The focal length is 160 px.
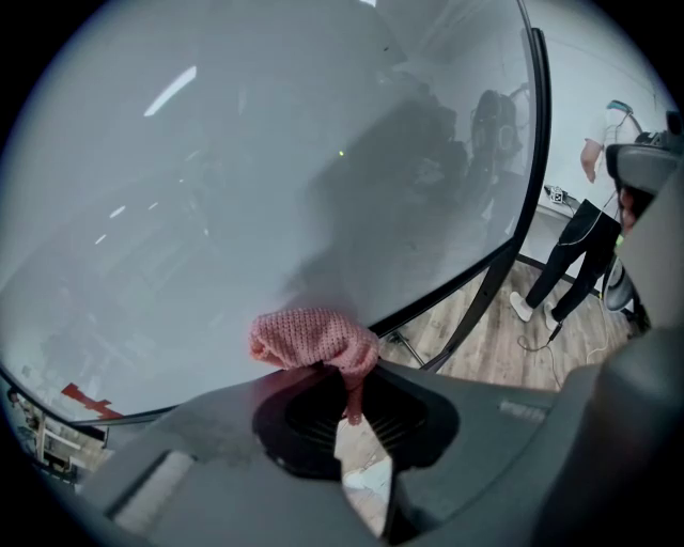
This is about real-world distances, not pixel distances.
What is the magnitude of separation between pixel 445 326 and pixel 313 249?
3.743ft

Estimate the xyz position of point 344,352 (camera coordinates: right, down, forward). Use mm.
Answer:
(0, 44, 89)

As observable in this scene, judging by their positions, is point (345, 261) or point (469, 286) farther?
point (469, 286)

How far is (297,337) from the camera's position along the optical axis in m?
0.091

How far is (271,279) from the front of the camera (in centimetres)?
7.2

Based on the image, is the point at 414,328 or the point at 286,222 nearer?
the point at 286,222

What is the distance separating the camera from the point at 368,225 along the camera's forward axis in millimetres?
78

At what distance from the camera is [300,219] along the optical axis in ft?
0.205

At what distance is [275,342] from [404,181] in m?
0.115

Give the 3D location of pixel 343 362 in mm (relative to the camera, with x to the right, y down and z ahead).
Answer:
(0, 49, 86)

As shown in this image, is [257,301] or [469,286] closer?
[257,301]

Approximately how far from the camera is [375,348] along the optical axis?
0.298ft

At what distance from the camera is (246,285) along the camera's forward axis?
0.223ft

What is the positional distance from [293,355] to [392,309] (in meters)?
0.087

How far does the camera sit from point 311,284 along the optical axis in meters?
0.084

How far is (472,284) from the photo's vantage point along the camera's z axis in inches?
42.33

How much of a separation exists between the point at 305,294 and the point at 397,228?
63mm
